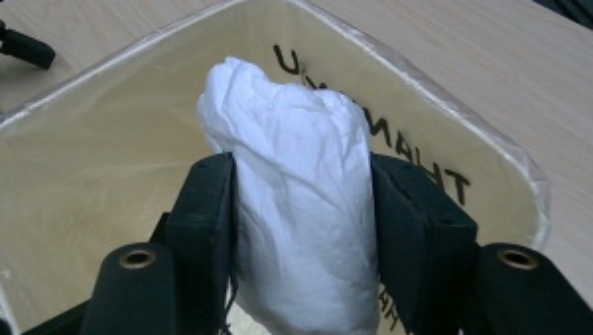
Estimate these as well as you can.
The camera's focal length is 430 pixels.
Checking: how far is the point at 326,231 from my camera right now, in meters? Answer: I'd estimate 0.090 meters.
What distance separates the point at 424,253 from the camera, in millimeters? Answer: It's roughly 76 millimeters from the lens.
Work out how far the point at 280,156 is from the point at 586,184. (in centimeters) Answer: roughly 30.3 centimeters
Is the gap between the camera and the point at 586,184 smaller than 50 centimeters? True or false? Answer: True.
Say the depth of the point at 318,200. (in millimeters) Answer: 91 millimeters from the camera.
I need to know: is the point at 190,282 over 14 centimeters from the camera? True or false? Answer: False.
